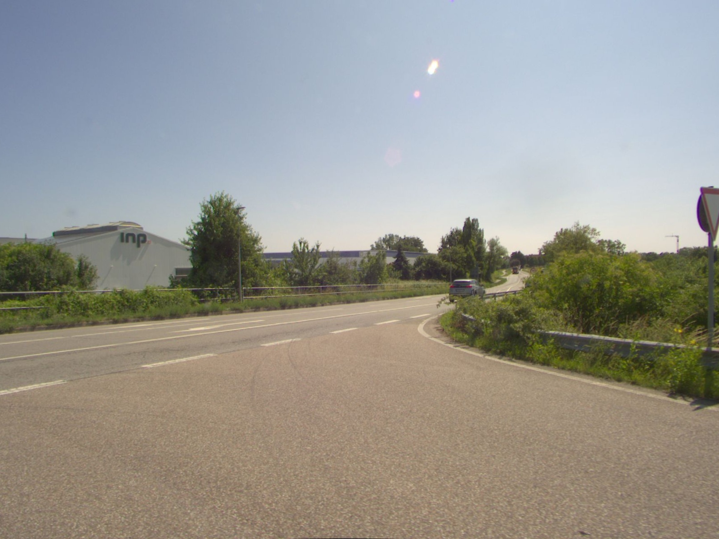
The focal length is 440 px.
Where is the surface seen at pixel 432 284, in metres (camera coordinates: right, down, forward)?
(10.25, 2.08, 62.85)

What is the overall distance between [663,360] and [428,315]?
1321 centimetres

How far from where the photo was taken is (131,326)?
15.7m

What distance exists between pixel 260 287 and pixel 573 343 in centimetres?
2558

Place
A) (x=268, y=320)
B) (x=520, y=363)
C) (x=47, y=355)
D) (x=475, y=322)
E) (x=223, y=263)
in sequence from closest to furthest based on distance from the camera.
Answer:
(x=520, y=363), (x=47, y=355), (x=475, y=322), (x=268, y=320), (x=223, y=263)

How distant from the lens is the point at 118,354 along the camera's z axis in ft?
29.6

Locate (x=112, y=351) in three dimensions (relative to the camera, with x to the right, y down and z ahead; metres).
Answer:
(-5.49, 1.74, 9.58)

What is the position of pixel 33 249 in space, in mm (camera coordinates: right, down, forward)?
(-20937, -1196, 27587)

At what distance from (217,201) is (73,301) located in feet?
36.4

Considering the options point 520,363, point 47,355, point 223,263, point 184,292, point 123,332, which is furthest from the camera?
point 223,263

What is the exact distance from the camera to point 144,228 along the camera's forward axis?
5708cm

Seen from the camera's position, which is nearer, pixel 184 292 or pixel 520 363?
pixel 520 363

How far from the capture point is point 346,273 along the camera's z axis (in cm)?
4160

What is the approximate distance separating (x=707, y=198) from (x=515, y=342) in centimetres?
392

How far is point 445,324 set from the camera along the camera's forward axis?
1381 centimetres

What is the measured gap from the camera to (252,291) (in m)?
30.3

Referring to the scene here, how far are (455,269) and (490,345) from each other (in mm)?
68799

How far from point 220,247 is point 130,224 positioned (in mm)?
34264

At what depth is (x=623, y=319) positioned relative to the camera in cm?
1246

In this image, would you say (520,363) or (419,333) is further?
(419,333)

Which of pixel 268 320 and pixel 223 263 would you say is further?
pixel 223 263

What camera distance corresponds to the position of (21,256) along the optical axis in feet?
91.7

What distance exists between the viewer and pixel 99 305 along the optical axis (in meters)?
19.5
